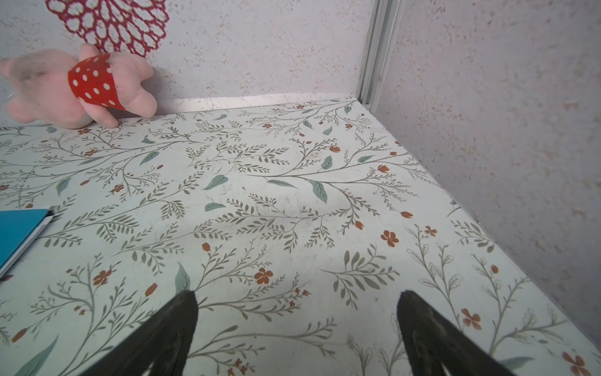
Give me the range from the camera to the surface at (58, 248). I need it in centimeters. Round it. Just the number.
20
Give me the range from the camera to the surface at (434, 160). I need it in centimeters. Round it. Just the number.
34
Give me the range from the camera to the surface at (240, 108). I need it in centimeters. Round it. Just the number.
41
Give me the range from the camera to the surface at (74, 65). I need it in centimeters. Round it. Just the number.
32
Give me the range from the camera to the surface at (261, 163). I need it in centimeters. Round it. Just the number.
29
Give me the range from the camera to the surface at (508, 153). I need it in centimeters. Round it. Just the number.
24
